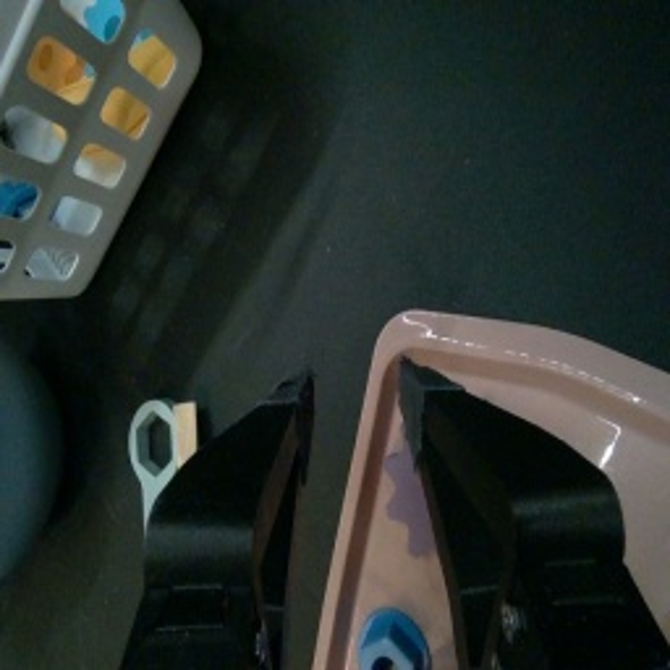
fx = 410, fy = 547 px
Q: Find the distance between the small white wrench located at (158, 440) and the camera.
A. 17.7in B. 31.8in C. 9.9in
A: C
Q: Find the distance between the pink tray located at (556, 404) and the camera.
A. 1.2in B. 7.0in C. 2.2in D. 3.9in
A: B
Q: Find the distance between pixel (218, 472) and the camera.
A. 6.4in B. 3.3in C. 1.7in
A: B
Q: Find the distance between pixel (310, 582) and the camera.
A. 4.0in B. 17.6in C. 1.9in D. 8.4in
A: D
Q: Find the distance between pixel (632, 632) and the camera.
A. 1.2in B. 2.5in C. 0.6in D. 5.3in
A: B
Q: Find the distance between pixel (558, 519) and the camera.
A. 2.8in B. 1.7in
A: A
